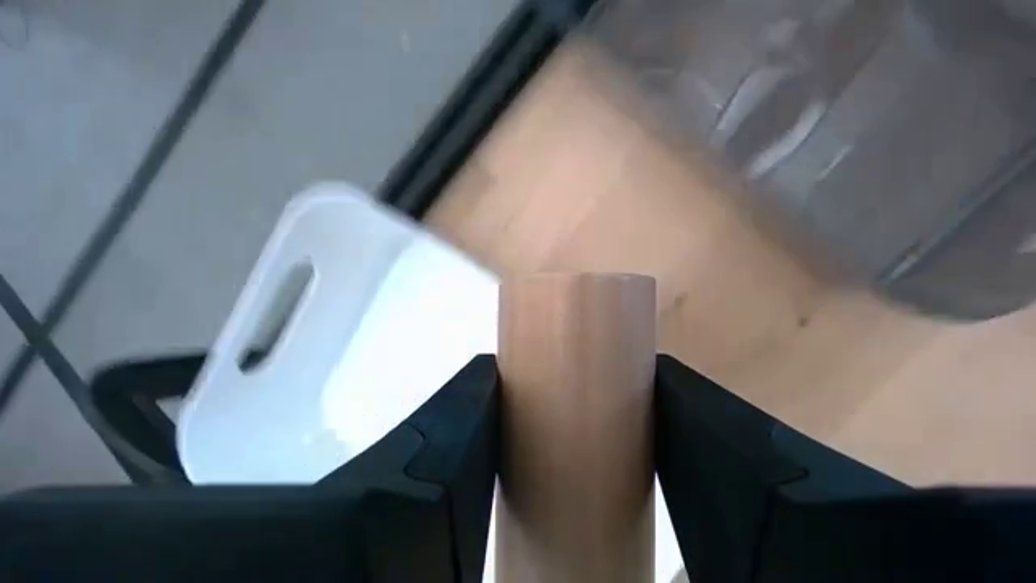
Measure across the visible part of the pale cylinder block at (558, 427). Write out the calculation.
Actual size ≈ 2.5 cm
Opposite edges: (501, 427), (650, 428)
Apparent size = √((650 − 501)² + (428 − 427)²) = 149 px
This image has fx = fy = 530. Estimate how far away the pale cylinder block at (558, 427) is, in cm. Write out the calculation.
Depth = focal length × actual size / apparent size = 530 × 2.5 / 149 = 8.9 cm
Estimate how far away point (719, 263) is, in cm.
23.0
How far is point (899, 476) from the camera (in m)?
0.211
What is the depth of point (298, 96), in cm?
121.6
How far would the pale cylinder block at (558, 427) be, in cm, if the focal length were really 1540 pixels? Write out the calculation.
Depth = focal length × actual size / apparent size = 1540 × 2.5 / 149 = 25.8 cm
